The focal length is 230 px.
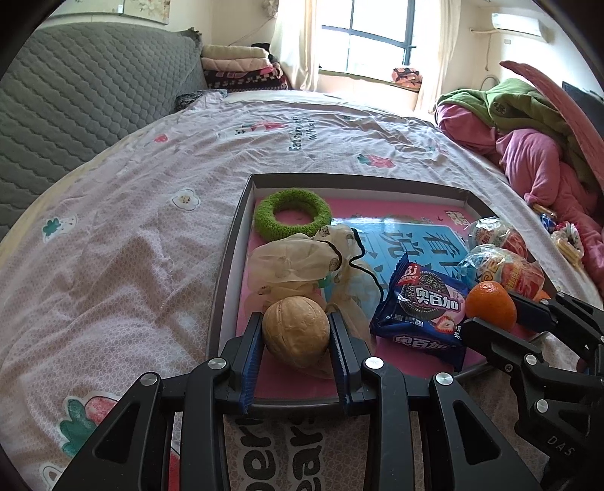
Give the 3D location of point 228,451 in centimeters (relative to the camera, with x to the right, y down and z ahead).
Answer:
(-3.5, 9.6, 8.3)

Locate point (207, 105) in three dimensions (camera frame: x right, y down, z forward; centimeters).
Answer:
(-33.0, -55.5, 66.4)

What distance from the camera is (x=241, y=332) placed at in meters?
0.131

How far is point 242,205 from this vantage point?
200 millimetres

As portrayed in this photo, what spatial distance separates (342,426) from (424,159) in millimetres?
504

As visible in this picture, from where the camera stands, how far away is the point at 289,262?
0.384 feet

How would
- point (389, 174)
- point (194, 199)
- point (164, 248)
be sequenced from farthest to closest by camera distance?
point (389, 174) → point (194, 199) → point (164, 248)

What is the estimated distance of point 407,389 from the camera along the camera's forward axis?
66 mm

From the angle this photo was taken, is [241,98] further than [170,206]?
Yes

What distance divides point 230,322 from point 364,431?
9.9cm

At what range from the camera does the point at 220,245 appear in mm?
197

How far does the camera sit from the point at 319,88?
2142 mm

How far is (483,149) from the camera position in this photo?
0.603 meters

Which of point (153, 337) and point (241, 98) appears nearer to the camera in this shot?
point (153, 337)

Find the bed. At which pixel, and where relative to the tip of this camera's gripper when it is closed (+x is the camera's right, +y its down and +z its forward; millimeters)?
(125, 241), offset (-166, -52, 48)

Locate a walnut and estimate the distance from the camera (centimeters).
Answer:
(296,331), 9.8 centimeters

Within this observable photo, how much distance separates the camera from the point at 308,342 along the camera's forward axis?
9.7 centimetres

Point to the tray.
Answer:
(226, 287)

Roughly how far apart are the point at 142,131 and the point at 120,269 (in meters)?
0.611
